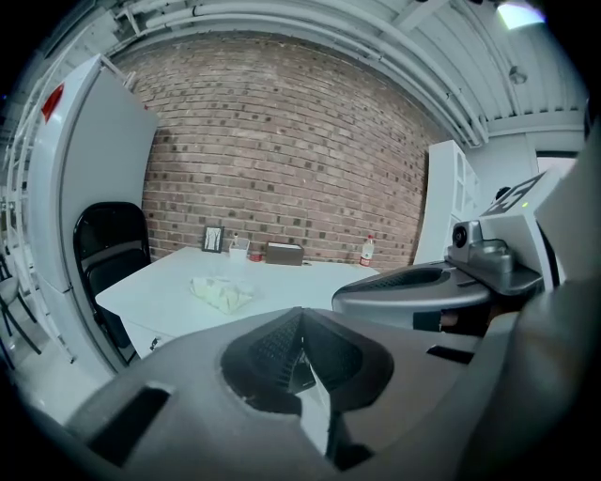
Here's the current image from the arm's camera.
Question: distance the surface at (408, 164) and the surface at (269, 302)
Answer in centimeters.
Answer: 144.9 centimetres.

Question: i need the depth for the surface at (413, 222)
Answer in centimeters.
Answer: 109.1 centimetres.

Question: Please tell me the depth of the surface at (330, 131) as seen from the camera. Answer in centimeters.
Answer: 77.5 centimetres.

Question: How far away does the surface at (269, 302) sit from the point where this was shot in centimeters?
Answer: 40.2 centimetres.

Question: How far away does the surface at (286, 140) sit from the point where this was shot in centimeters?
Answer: 73.2 centimetres.

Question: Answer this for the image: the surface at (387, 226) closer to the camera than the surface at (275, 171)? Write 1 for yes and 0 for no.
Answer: 0

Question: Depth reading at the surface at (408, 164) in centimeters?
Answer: 97.3 centimetres.

